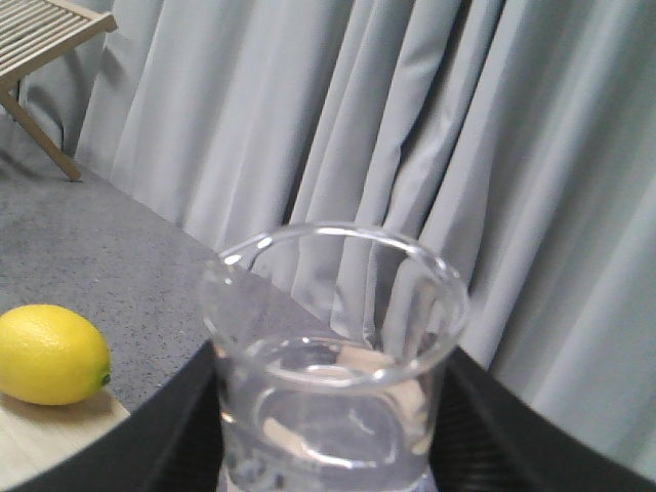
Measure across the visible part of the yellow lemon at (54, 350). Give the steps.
True span ~ 6.6 cm
Edges: (54, 305), (54, 404)
Apparent span = 404 - 305 = 99 px
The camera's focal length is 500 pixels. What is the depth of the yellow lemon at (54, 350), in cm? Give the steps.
Distance from the camera = focal length * true span / apparent span = 500 * 6.6 / 99 = 33.3 cm
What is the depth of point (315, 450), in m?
0.082
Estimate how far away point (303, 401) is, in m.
0.075
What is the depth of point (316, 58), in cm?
66.2
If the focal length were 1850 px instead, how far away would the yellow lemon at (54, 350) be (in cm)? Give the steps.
Distance from the camera = focal length * true span / apparent span = 1850 * 6.6 / 99 = 123.3 cm
